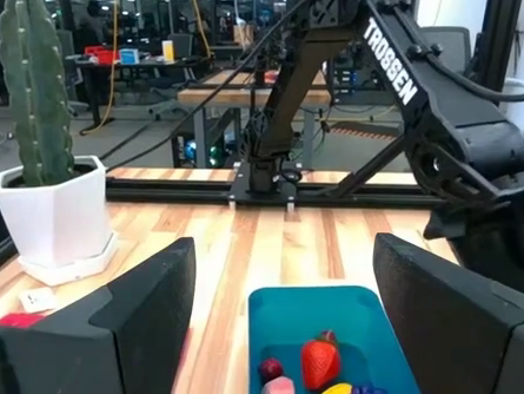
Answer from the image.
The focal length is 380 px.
**Should you shift left or right to be lined up with the red strawberry at 320,356?**
Hmm, right.

**By how much should the gripper move forward to bring its tips level with the red strawberry at 320,356, in cm?**
18.2 cm along the approach axis.

**on the wrist cam picture how far up or down is the red strawberry at 320,356 from where the fingers aim
(in cm)**
Jog 21.5 cm down.

